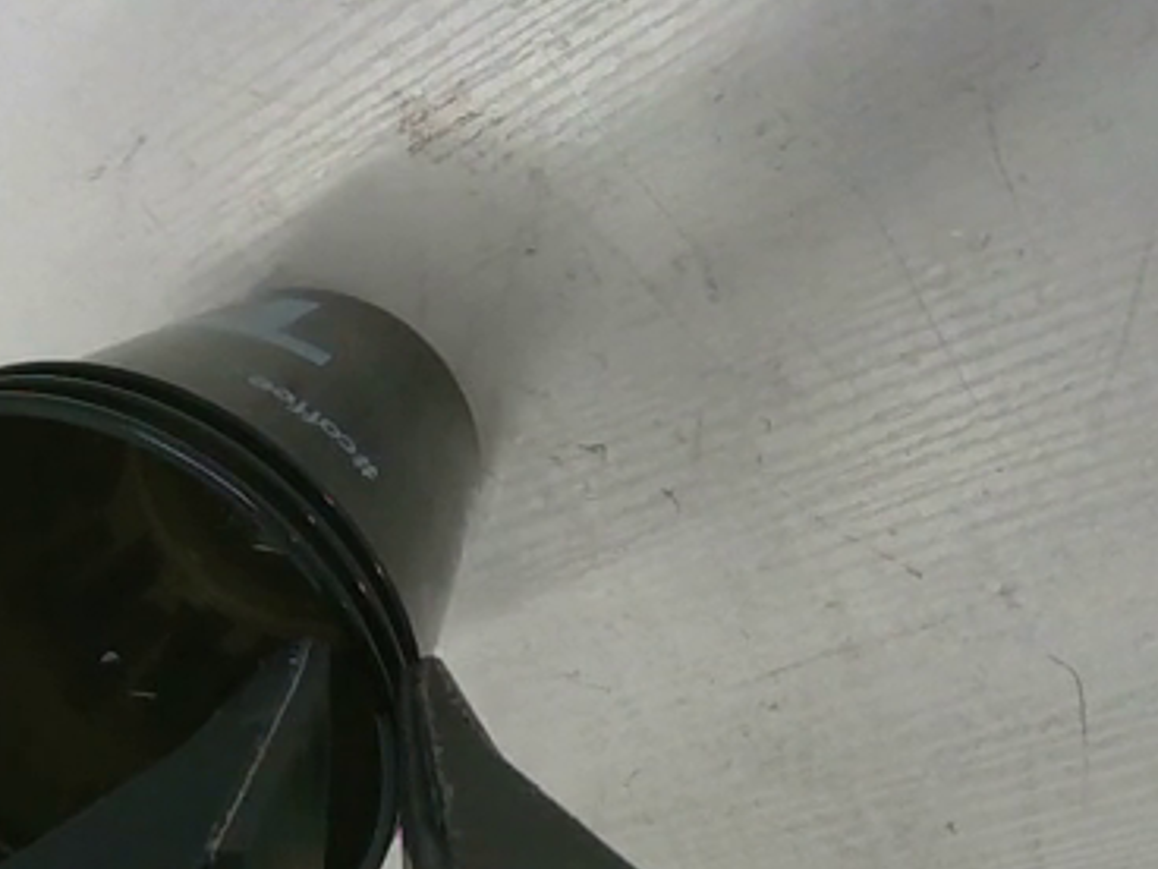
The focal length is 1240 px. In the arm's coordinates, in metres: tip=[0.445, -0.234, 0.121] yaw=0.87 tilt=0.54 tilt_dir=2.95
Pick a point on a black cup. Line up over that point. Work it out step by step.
Black cup: pixel (64, 552)
Where the gripper would land: (387, 635)
Offset right in the picture ≈ -0.072 m
Offset up in the picture ≈ -0.016 m (measured parallel to the ground, though from here the point appears above the landing spot)
Picture right, in the arm's axes = (cos(yaw), sin(yaw)) = (cos(0.87), sin(0.87)) = (0.645, 0.764)
Picture up, in the arm's axes = (-sin(yaw), cos(yaw)) = (-0.764, 0.645)
Move = offset right × picture right + offset up × picture up = -0.072 × (0.645, 0.764) + (-0.016) × (-0.764, 0.645) = (-0.034, -0.065) m
New position = tip + move = (0.445, -0.234) + (-0.034, -0.065) = (0.411, -0.299) m
Distance to move = √((-0.034)² + (-0.065)²) = 0.073 m
Lined up to begin with (within 0.02 m)? 0.073 ≥ 0.02, so no
